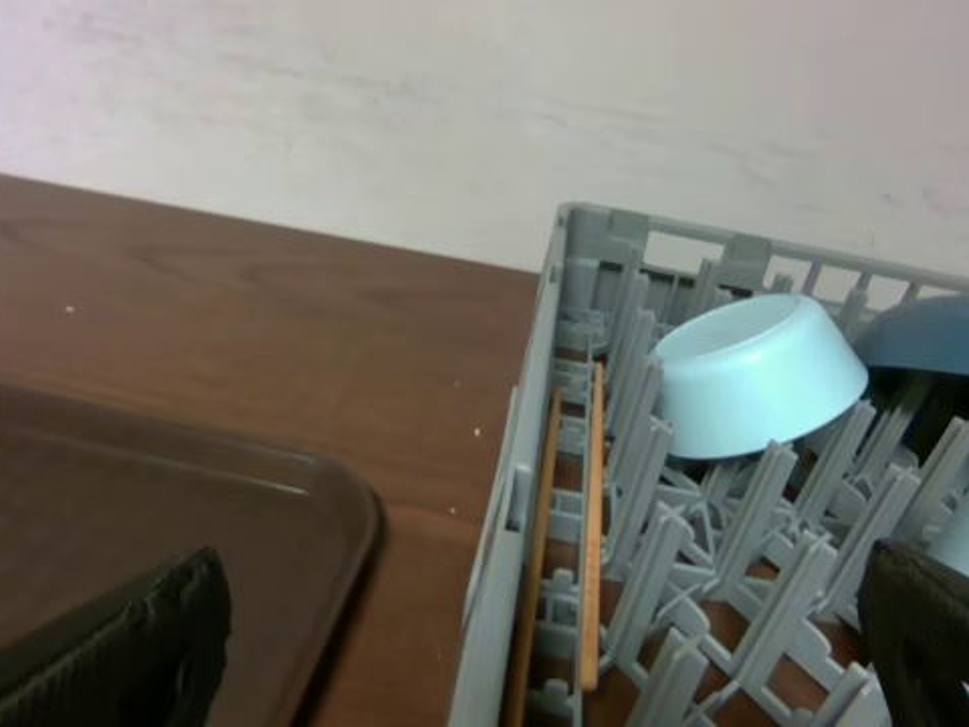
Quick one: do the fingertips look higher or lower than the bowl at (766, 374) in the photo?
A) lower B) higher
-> A
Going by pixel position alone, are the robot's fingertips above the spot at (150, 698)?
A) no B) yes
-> B
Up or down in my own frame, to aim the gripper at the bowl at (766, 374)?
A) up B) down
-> B
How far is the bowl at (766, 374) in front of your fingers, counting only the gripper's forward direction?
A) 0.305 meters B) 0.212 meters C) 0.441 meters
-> B
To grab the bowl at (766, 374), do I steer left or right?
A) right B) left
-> A
